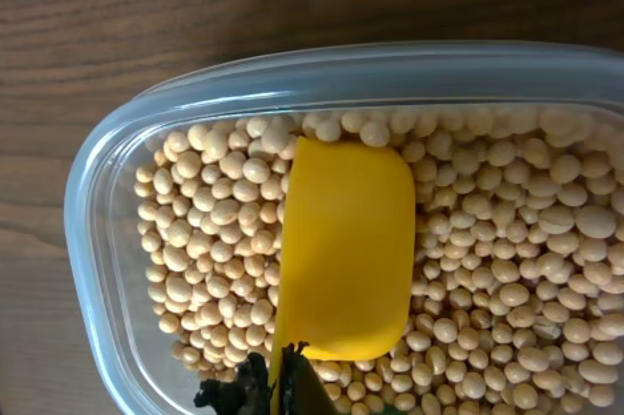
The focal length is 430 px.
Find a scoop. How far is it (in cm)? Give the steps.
Pixel: (349, 225)
Edges: (282, 246), (412, 257)
Apparent size = √((412 − 282)² + (257 − 246)²) = 130 px
Actual size ≈ 3.3 cm
Distance = focal length × actual size ÷ apparent size = 430 × 3.3 ÷ 130 = 10.9 cm
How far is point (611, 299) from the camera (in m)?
0.11
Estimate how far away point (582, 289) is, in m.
0.11
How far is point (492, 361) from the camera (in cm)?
12.5
